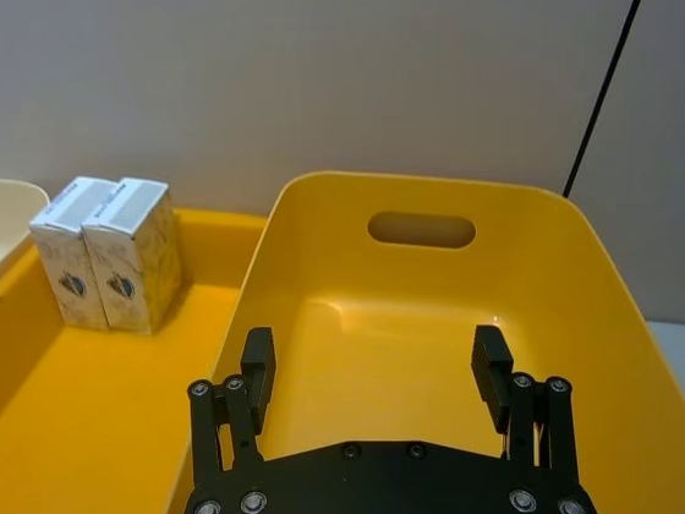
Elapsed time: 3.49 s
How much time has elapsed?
The elapsed time is 3.49 s.
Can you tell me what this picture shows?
A black two-fingered gripper hovers over an empty yellow bin with a handle slot, next to another yellow container holding two patterned cartons, with a pale wall behind.
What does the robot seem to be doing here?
It seems to be moving items between bins, with its open gripper held over an empty one.
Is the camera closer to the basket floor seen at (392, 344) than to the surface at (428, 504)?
Nope.
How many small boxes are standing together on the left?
Two small boxes are standing side by side.
